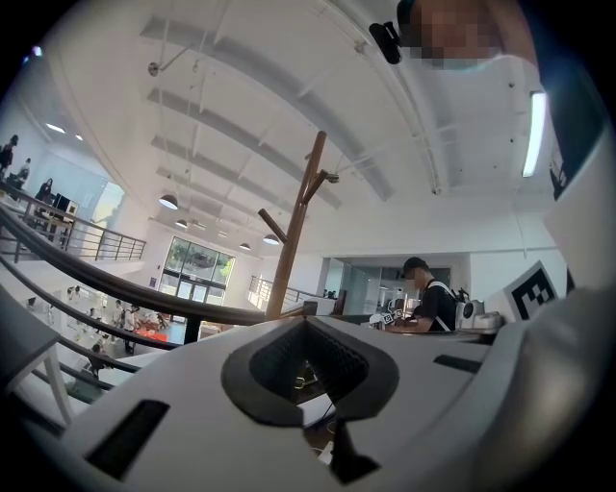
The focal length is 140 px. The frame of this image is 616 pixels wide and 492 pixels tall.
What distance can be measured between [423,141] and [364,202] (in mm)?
2332

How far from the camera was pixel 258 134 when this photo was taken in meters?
2.513

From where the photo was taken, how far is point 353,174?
2.613 m

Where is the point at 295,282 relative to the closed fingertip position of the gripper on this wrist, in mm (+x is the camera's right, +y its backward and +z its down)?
(-384, -5004, 1245)

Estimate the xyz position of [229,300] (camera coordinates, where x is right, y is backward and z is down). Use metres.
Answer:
(-3.311, -5.621, 2.347)

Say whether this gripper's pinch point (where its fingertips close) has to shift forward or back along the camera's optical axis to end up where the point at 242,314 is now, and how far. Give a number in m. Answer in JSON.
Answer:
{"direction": "forward", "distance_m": 0.561}

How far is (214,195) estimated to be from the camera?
4.359m

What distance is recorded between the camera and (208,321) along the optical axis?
554mm

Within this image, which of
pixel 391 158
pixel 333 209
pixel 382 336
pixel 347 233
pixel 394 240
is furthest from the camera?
pixel 333 209

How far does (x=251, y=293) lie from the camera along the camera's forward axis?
5.959 meters

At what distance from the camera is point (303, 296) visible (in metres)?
4.722

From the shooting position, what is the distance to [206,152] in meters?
2.951

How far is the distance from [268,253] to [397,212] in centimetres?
535.1

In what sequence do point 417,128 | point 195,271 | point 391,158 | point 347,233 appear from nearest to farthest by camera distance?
point 417,128 → point 391,158 → point 347,233 → point 195,271

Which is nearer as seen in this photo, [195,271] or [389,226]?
[389,226]

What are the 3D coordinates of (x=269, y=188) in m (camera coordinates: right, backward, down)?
(-1.116, -4.205, -1.763)

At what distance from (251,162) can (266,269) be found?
14.898 ft

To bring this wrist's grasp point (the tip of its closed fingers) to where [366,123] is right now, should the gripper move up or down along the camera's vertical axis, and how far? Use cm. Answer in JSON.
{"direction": "up", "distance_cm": 197.4}

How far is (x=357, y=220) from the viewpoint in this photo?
385.0 centimetres

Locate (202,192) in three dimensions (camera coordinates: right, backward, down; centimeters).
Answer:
(-347.6, -409.8, -179.8)

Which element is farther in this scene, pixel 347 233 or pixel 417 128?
pixel 347 233

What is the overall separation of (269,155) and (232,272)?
16.563 feet

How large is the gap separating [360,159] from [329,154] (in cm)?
61.0

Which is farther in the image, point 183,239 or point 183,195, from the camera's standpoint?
point 183,239

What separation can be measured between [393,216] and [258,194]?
3860 mm

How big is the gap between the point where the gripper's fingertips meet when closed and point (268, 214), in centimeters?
24.5

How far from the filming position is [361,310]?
15.446 feet
